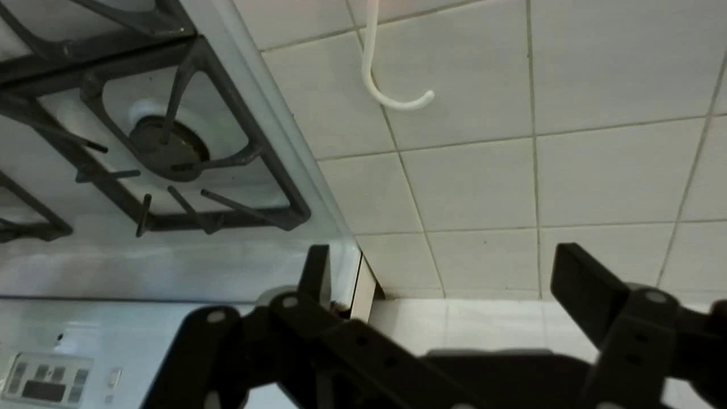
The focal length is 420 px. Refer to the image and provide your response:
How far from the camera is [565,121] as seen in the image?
0.32 metres

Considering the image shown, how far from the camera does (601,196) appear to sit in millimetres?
362

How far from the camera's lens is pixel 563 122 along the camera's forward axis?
1.034ft

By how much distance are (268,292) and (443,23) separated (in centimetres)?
33.3

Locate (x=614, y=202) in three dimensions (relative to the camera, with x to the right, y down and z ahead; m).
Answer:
(0.217, -0.004, 0.364)

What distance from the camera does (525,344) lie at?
0.47 metres

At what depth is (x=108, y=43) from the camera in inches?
13.86

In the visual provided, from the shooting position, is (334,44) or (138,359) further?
(138,359)

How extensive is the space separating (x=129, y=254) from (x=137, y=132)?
26.4cm

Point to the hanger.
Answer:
(369, 51)

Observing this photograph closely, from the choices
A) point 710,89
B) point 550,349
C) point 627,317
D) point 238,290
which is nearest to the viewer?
point 627,317

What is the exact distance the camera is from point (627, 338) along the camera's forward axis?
91 millimetres

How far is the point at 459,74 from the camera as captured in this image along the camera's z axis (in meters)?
0.30

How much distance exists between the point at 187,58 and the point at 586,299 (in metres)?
0.33

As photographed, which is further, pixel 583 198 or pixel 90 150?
pixel 90 150

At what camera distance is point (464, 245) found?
1.490 ft

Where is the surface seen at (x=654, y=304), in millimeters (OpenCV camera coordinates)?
(77, 26, 112)

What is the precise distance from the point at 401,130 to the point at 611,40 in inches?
6.27
